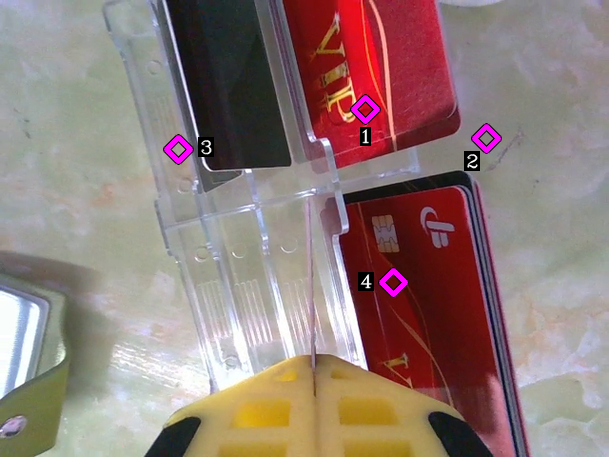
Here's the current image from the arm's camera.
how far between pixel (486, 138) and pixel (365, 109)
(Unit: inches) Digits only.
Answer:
4.8
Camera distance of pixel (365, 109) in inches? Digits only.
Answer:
4.1
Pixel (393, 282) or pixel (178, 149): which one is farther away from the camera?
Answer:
pixel (178, 149)
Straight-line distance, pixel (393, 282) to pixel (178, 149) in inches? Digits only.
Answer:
5.4
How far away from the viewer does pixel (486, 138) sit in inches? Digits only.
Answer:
7.6
